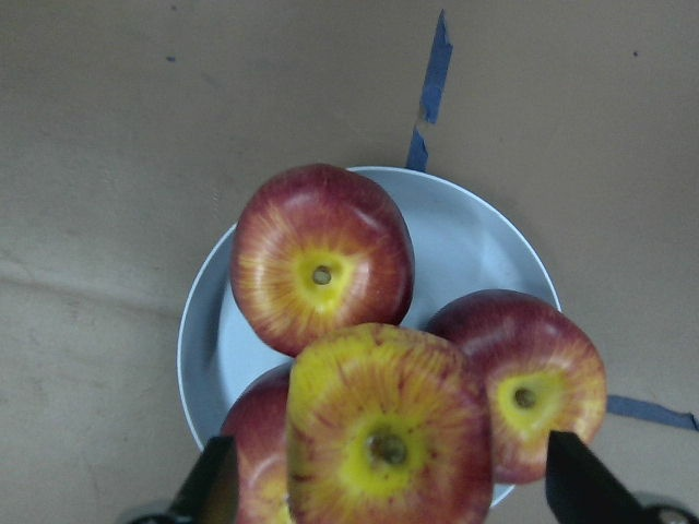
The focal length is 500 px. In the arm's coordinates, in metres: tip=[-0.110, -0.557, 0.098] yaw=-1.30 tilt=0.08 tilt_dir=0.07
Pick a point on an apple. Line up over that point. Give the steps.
Apple: at (381, 426)
Where the gripper would land: (390, 448)
Gap right in the picture ~ -0.005 m
Gap up in the picture ~ 0.018 m
Picture right, in the arm's axes = (cos(yaw), sin(yaw)) = (cos(-1.30), sin(-1.30)) = (0.267, -0.964)
Picture up, in the arm's axes = (-sin(yaw), cos(yaw)) = (0.964, 0.267)
Move = gap right * picture right + gap up * picture up = -0.005 * (0.267, -0.964) + 0.018 * (0.964, 0.267) = (0.016, 0.010) m
New position = tip + move = (-0.110, -0.557) + (0.016, 0.010) = (-0.094, -0.547) m
Length of the move = sqrt(0.016**2 + 0.010**2) = 0.019 m
Already lined up (within 0.02 m)? 0.019 < 0.02, so yes
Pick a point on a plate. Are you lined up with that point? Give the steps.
Plate: at (469, 228)
Where the gripper would land: (390, 448)
Gap right in the picture ~ 0.045 m
Gap up in the picture ~ 0.073 m
Picture right, in the arm's axes = (cos(yaw), sin(yaw)) = (cos(-1.30), sin(-1.30)) = (0.267, -0.964)
Picture up, in the arm's axes = (-sin(yaw), cos(yaw)) = (0.964, 0.267)
Move = gap right * picture right + gap up * picture up = 0.045 * (0.267, -0.964) + 0.073 * (0.964, 0.267) = (0.082, -0.024) m
New position = tip + move = (-0.110, -0.557) + (0.082, -0.024) = (-0.028, -0.581) m
Length of the move = sqrt(0.082**2 + (-0.024)**2) = 0.085 m
Lined up (within 0.02 m)? 0.085 >= 0.02, so no
